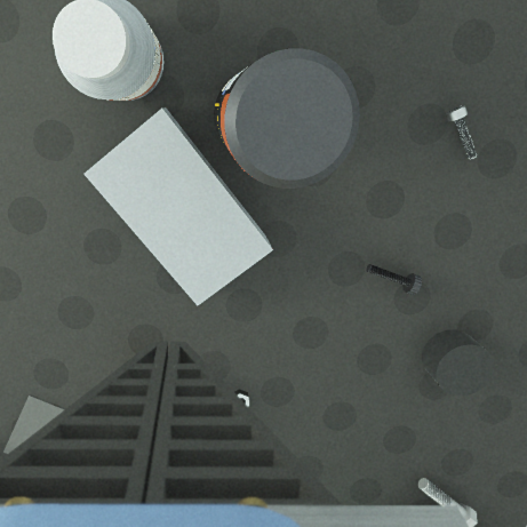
The planar move that aligns the end effector with the bolt seen at (462, 128) is 17.4 centimetres to the right and 4.5 centimetres up.
The planar move that aligns the end effector with the can seen at (288, 118) is 4.2 centimetres to the right and 6.0 centimetres up.
The planar move that aligns the end effector with the bottle seen at (108, 48) is 3.0 centimetres to the left and 8.6 centimetres up.
The planar move that aligns the end effector with the spot at pixel (318, 406) is 9.8 centimetres to the right and 16.5 centimetres down.
The planar move that aligns the end effector with the bolt seen at (447, 501) is 20.5 centimetres to the right and 24.5 centimetres down.
The bolt seen at (447, 501) lies ahead of the gripper tips, along the gripper axis, by 18.5 centimetres.
